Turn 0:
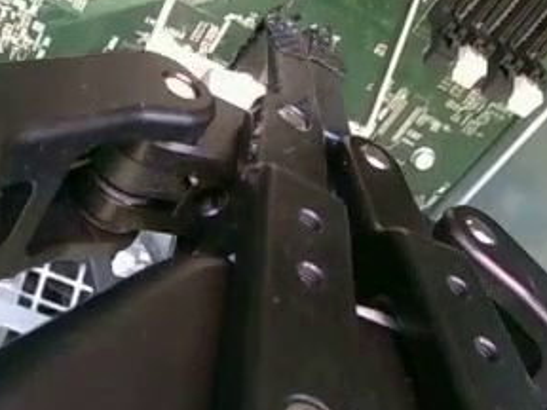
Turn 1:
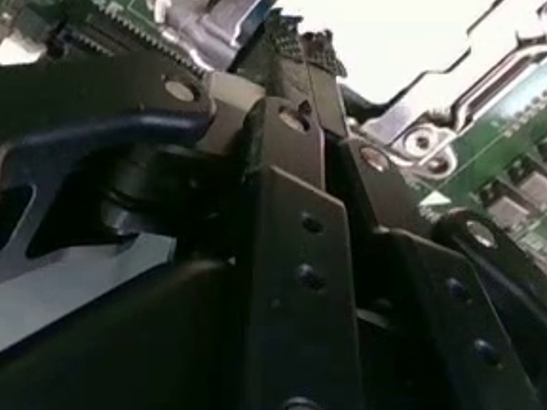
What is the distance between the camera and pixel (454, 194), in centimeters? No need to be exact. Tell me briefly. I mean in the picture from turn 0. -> Maybe 26 cm.
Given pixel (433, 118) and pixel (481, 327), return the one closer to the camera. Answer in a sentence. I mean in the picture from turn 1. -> I'd say pixel (481, 327).
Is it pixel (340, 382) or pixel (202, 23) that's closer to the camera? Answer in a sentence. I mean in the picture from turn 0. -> Pixel (340, 382) is closest.
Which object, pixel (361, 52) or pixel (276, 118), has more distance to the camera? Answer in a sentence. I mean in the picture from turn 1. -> Pixel (361, 52) sits farther back.
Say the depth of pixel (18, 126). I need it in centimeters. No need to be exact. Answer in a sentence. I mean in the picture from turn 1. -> That's 9 cm.
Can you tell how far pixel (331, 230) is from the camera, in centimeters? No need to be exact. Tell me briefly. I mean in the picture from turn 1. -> 10 cm, roughly.
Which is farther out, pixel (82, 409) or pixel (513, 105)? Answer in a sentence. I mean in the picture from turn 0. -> Pixel (513, 105) is further away.
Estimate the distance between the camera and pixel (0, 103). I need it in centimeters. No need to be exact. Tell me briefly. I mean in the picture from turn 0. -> Somewhere near 9 cm.
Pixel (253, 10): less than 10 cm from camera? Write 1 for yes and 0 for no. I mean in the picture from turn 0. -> 0
